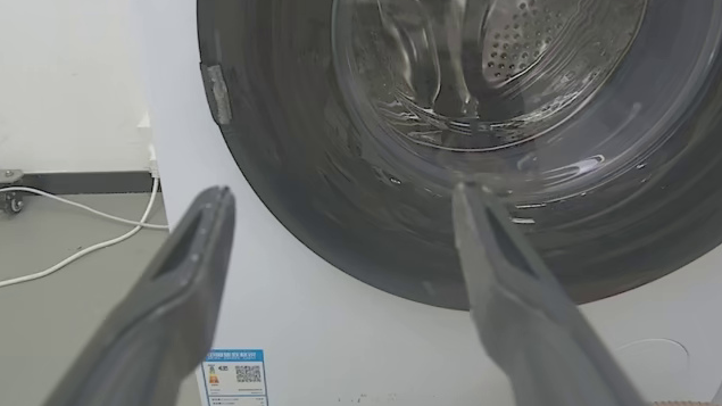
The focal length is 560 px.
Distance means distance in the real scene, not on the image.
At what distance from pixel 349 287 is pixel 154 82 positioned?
0.274 meters

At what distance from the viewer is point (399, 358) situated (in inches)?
25.25

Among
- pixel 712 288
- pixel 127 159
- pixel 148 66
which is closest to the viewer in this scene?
pixel 148 66

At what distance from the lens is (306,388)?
662 mm

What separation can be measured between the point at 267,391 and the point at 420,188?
0.324 metres

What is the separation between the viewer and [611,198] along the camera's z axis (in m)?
0.498

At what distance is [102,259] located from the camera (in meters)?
1.039

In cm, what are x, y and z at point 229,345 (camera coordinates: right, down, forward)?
(-14.3, 15.3, 61.4)

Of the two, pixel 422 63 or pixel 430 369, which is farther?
pixel 430 369

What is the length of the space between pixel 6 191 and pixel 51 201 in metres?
0.094

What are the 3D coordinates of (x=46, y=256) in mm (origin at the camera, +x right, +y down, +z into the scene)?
(-592, 100, 1047)

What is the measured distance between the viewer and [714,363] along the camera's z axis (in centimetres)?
67.0

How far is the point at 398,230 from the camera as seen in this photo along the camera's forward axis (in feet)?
1.660

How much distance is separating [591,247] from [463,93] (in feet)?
0.594

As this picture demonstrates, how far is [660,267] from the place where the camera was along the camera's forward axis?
19.83 inches

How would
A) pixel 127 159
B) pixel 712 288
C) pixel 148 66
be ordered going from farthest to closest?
pixel 127 159, pixel 712 288, pixel 148 66

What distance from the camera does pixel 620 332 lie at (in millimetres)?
633

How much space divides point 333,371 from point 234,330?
12.5 cm

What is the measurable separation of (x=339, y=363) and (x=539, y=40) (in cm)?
40.3

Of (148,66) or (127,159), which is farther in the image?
(127,159)

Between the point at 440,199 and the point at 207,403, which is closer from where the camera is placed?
the point at 440,199

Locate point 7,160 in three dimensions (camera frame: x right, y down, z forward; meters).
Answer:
(-0.768, -0.091, 1.192)

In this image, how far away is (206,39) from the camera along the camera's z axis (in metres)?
0.407
